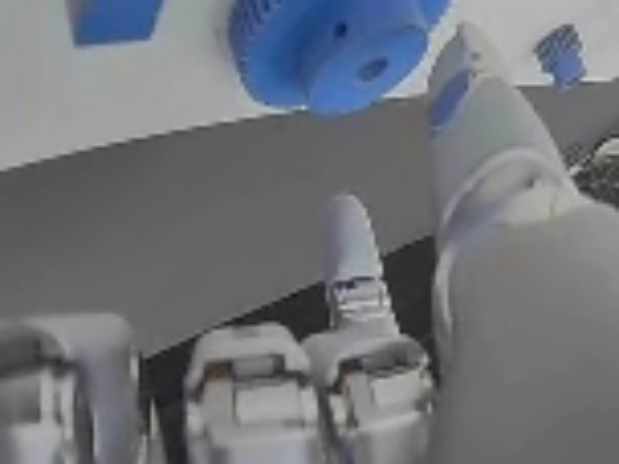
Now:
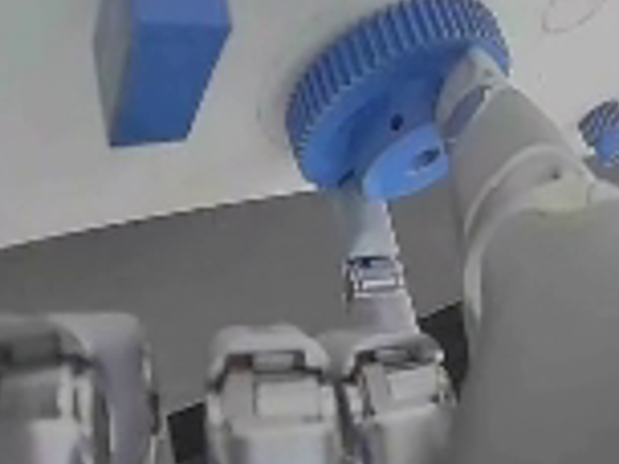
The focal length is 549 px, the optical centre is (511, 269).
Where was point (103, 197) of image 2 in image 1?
[66, 112]
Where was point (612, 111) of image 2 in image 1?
[568, 35]
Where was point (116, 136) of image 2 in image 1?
[81, 34]
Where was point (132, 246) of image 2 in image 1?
[91, 176]
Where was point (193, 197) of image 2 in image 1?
[152, 119]
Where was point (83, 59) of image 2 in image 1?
out of view
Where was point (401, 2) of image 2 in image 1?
out of view
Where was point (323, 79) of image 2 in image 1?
out of view
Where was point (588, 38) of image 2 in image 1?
out of view
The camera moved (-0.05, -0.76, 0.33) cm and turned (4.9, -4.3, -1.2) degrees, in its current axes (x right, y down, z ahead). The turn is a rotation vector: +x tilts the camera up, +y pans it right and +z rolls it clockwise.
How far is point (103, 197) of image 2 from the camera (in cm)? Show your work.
In image 1: (66, 112)
Lens distortion: too large to triangulate
Depth by eye ≈ 11.2 cm
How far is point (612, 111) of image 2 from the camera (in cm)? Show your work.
In image 1: (568, 35)
Lens distortion: too large to triangulate
Depth by eye ≈ 24.3 cm
